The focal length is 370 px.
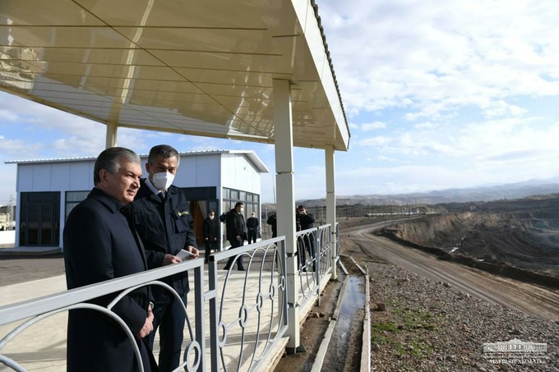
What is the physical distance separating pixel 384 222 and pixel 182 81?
44477 millimetres

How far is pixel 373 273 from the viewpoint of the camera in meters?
11.3

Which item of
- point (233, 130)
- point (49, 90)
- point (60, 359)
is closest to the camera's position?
point (60, 359)

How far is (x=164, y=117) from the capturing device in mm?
5906

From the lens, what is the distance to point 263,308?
502cm

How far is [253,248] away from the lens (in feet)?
9.20

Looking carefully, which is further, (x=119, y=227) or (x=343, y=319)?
(x=343, y=319)

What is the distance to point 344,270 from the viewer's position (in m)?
9.34

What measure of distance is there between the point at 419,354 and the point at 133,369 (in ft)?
14.0

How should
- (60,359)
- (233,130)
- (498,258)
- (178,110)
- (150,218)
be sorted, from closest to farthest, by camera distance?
(150,218), (60,359), (178,110), (233,130), (498,258)

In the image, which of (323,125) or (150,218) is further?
(323,125)

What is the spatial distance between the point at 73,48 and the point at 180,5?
1.44m

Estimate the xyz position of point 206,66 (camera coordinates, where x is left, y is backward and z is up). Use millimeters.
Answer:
(705, -3553, 1156)

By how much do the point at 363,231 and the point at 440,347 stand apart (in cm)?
3043

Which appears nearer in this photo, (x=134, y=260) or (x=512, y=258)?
(x=134, y=260)

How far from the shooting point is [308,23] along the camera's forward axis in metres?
2.72

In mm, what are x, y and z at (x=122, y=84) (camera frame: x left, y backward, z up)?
(1826, -4273, 1179)

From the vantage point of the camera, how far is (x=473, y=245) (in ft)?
94.6

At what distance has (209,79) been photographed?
391 centimetres

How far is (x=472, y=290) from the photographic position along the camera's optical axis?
12953mm

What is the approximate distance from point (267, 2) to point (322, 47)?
1.34 meters

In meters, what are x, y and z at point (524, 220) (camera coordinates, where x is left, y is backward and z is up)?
(-32.52, -48.56, -4.58)

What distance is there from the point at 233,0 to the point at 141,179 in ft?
4.21
